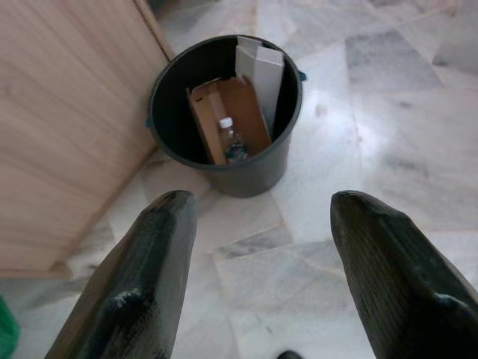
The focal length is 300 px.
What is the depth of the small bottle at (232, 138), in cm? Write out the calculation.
Real span ≈ 4.8 cm
Edge pixels: (221, 143), (240, 136)
Span in the image = √((240 − 221)² + (143 − 136)²) = 20 px
Distance from the camera = focal length × real span / span in the image = 300 × 4.8 / 20 = 72.0 cm
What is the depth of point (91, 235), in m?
0.830
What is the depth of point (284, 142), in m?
0.555
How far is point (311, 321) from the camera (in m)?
0.651
